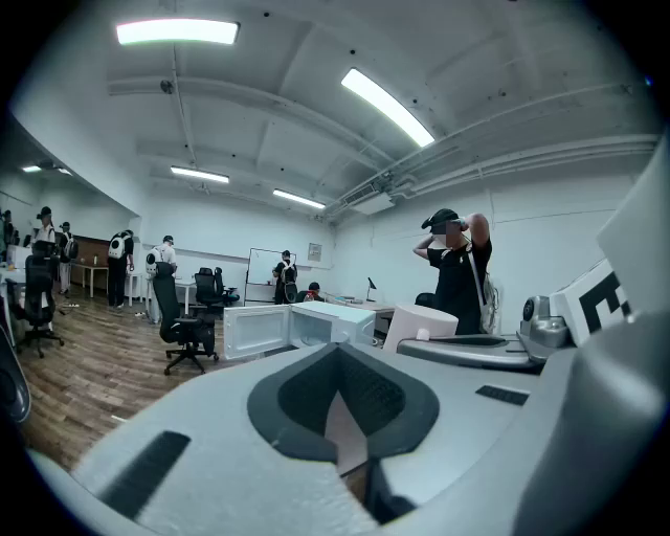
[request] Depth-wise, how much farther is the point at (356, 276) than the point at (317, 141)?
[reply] Around 1.8 m.
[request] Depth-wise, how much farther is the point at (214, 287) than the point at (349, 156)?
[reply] Around 0.7 m.
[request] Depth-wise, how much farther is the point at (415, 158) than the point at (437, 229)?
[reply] Around 1.5 m.
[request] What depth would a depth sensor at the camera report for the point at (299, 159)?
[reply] Around 2.9 m.
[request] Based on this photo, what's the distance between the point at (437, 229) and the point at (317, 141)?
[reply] Around 2.7 m.
